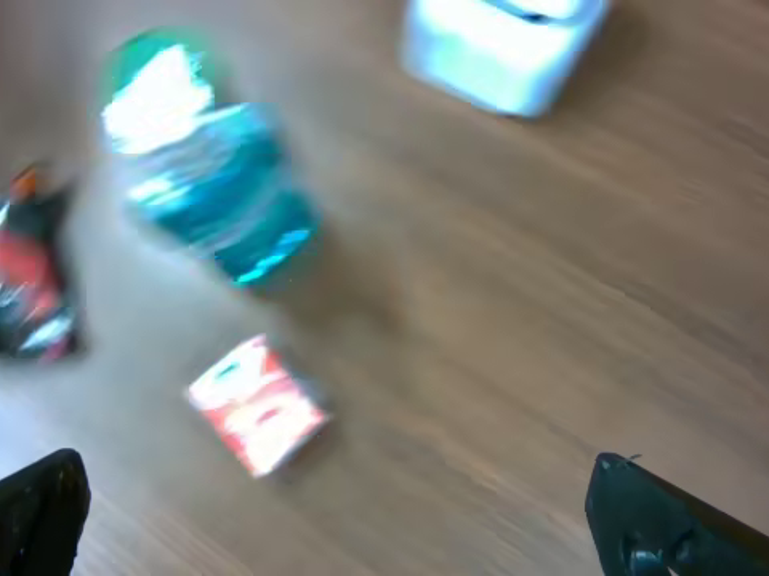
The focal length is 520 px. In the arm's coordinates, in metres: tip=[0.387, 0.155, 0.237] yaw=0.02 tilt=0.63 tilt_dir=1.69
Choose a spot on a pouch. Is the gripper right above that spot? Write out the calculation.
Pouch: at (20, 279)
Spot straight below the gripper: (367, 416)
Gap right in the picture ≈ -0.238 m
Gap up in the picture ≈ 0.090 m
Picture right, in the arm's axes = (cos(yaw), sin(yaw)) = (cos(0.02), sin(0.02)) = (1.000, 0.020)
Picture up, in the arm's axes = (-sin(yaw), cos(yaw)) = (-0.020, 1.000)
Move = gap right × picture right + gap up × picture up = -0.238 × (1.000, 0.020) + 0.090 × (-0.020, 1.000) = (-0.240, 0.085) m
Goal = tip + move = (0.387, 0.155) + (-0.240, 0.085) = (0.147, 0.240) m
Distance to move = √((-0.240)² + 0.085²) = 0.255 m
Lined up (within 0.02 m)? 0.255 ≥ 0.02, so no
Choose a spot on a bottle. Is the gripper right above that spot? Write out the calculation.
Bottle: at (223, 192)
Spot straight below the gripper: (367, 416)
Gap right in the picture ≈ -0.063 m
Gap up in the picture ≈ 0.104 m
Picture right, in the arm's axes = (cos(yaw), sin(yaw)) = (cos(0.02), sin(0.02)) = (1.000, 0.020)
Picture up, in the arm's axes = (-sin(yaw), cos(yaw)) = (-0.020, 1.000)
Move = gap right × picture right + gap up × picture up = -0.063 × (1.000, 0.020) + 0.104 × (-0.020, 1.000) = (-0.065, 0.103) m
Goal = tip + move = (0.387, 0.155) + (-0.065, 0.103) = (0.322, 0.258) m
Distance to move = √((-0.065)² + 0.103²) = 0.122 m
Lined up (within 0.02 m)? 0.122 ≥ 0.02, so no
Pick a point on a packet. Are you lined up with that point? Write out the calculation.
Packet: at (255, 407)
Spot straight below the gripper: (367, 416)
Gap right in the picture ≈ -0.068 m
Gap up in the picture ≈ 0.006 m
Picture right, in the arm's axes = (cos(yaw), sin(yaw)) = (cos(0.02), sin(0.02)) = (1.000, 0.020)
Picture up, in the arm's axes = (-sin(yaw), cos(yaw)) = (-0.020, 1.000)
Move = gap right × picture right + gap up × picture up = -0.068 × (1.000, 0.020) + 0.006 × (-0.020, 1.000) = (-0.068, 0.005) m
Goal = tip + move = (0.387, 0.155) + (-0.068, 0.005) = (0.319, 0.160) m
Distance to move = √((-0.068)² + 0.005²) = 0.068 m
Lined up (within 0.02 m)? 0.068 ≥ 0.02, so no
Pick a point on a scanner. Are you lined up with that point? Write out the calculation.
Scanner: at (503, 40)
Spot straight below the gripper: (367, 416)
Gap right in the picture ≈ 0.084 m
Gap up in the picture ≈ 0.223 m
Picture right, in the arm's axes = (cos(yaw), sin(yaw)) = (cos(0.02), sin(0.02)) = (1.000, 0.020)
Picture up, in the arm's axes = (-sin(yaw), cos(yaw)) = (-0.020, 1.000)
Move = gap right × picture right + gap up × picture up = 0.084 × (1.000, 0.020) + 0.223 × (-0.020, 1.000) = (0.080, 0.225) m
Goal = tip + move = (0.387, 0.155) + (0.080, 0.225) = (0.467, 0.380) m
Distance to move = √(0.080² + 0.225²) = 0.239 m
Lined up (within 0.02 m)? 0.239 ≥ 0.02, so no
